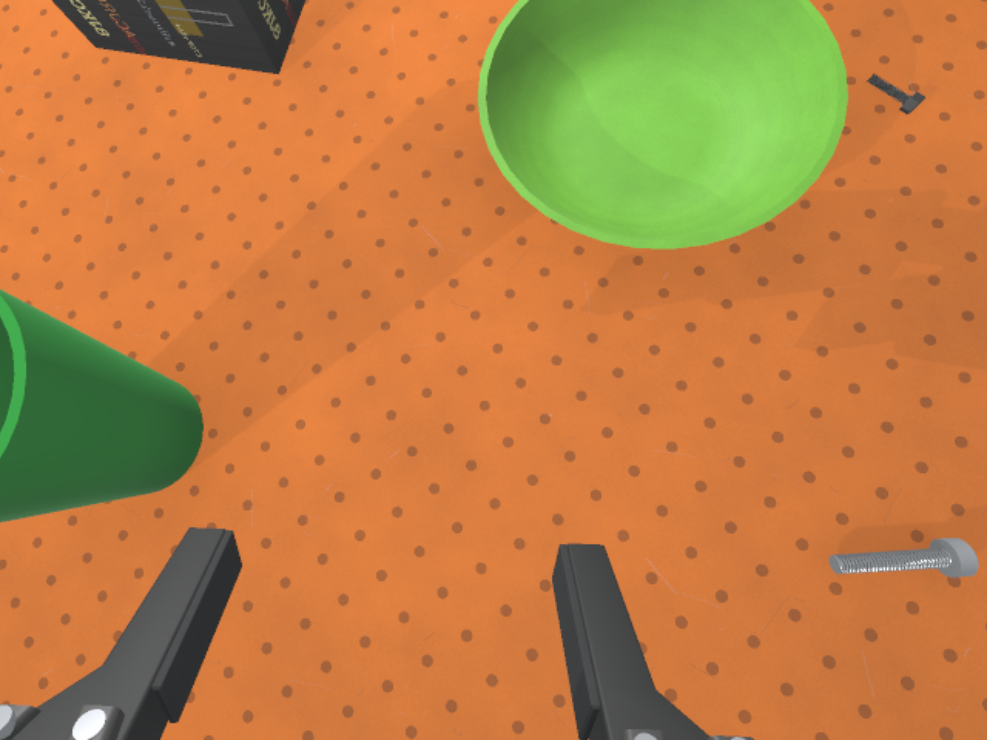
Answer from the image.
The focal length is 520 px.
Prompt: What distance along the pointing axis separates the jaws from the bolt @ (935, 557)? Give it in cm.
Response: 2.9 centimetres.

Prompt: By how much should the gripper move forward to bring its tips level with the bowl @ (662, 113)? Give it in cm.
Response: 15.3 centimetres in the pointing direction.

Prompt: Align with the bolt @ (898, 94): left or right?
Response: Right, that's it.

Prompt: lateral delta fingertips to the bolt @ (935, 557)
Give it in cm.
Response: Roughly 16.2 centimetres right for the bolt @ (935, 557).

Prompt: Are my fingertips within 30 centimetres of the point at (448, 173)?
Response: Yes

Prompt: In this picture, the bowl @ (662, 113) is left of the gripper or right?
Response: Right, no doubt.

